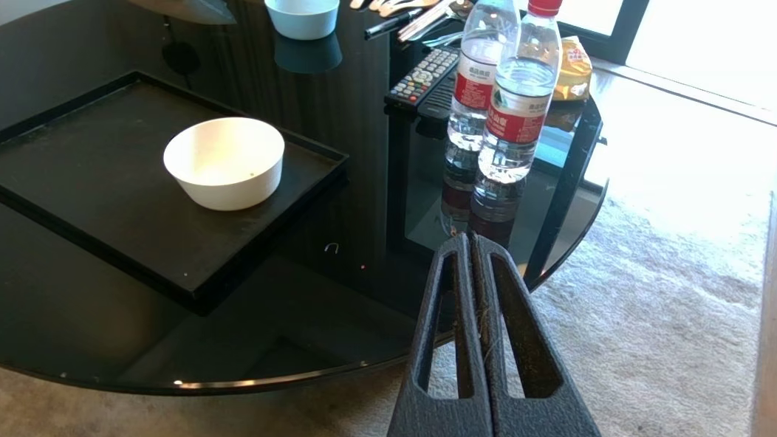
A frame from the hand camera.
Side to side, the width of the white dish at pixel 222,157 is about 11.9 cm.
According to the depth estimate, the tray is 52.9 cm from the camera.
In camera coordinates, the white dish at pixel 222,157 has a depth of 54.2 cm.
